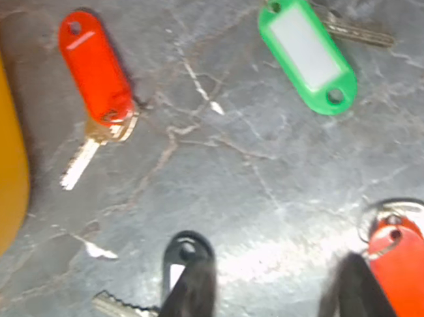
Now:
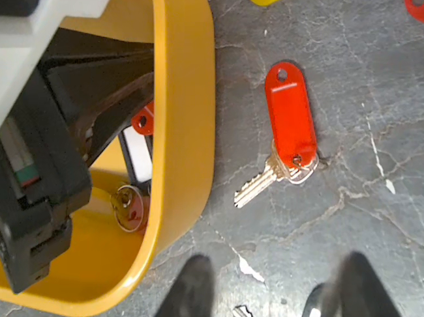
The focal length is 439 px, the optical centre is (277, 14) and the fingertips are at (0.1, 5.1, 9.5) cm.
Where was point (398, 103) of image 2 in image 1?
[203, 16]
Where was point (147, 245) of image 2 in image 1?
out of view
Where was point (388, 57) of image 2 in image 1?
out of view
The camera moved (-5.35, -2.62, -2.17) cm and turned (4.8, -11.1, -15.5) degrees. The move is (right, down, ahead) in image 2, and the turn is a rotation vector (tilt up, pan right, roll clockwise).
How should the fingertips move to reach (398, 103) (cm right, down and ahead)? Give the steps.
Match in image 1: (203, 16)
Lens distortion: small
Without the rotation = (203, 16) rotated by (-4.8, 11.1, 15.5) degrees = (285, 44)
Parallax in x = 285 − 398 = -113 px
Pixels from centre = 285 − 277 = 8 px
Depth = (focal length × move right − pixels from centre × move ahead) / parallax = (439 × (-5.35) − 8 × (-2.17)) / (-113) = (-2348.65 − (-17.36)) / (-113) = -2331.29 / (-113) = 20.6 cm
Right of the camera ≈ 5.7 cm
Down from the camera ≈ 3.9 cm
Offset = (right, down, depth) − fingertips = (5.7, 3.9, 20.6) − (0.1, 5.1, 9.5) = (5.6, -1.2, 11.1) cm
Between the fingers? no
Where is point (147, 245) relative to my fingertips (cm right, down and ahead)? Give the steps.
Match in image 1: out of view, so can't triangulate
Estimated depth ≈ 17.3 cm
Right of the camera ≈ -5.1 cm
Down from the camera ≈ 8.5 cm
Offset = (right, down, depth) − fingertips = (-5.1, 8.5, 17.3) − (0.1, 5.1, 9.5) = (-5.2, 3.4, 7.8) cm
Between the fingers? no
